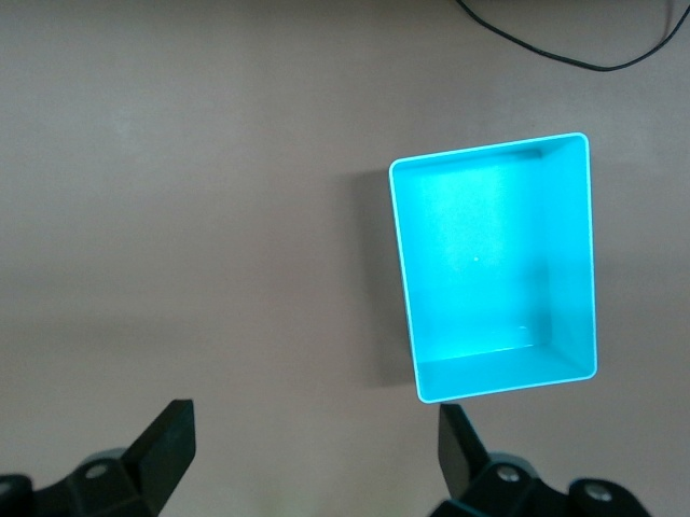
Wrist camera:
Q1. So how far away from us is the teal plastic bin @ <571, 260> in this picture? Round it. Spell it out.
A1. fifty-five centimetres

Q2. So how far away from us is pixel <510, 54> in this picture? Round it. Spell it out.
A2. fifty-eight centimetres

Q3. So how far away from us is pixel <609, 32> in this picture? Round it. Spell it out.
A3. fifty-seven centimetres

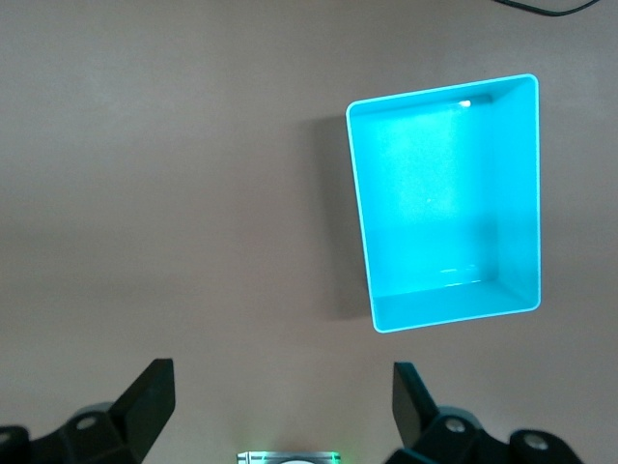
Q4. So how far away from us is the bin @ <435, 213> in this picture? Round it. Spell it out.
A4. sixty centimetres

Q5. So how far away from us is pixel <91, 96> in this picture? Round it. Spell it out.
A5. fifty-six centimetres

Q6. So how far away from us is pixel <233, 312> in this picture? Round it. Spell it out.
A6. sixty-four centimetres

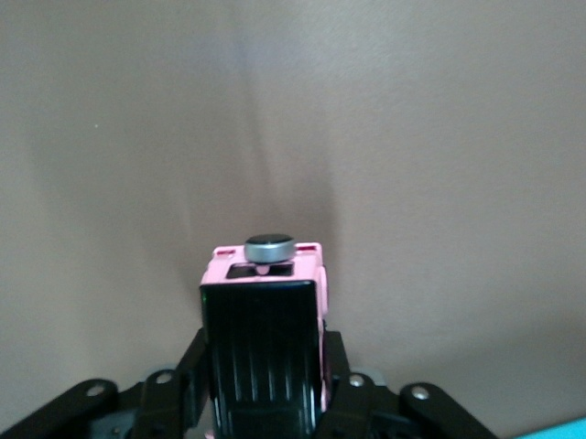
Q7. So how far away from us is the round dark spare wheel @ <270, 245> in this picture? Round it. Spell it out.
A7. fourteen centimetres

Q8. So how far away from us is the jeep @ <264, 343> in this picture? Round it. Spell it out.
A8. thirteen centimetres

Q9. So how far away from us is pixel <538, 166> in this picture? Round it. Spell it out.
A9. seventeen centimetres

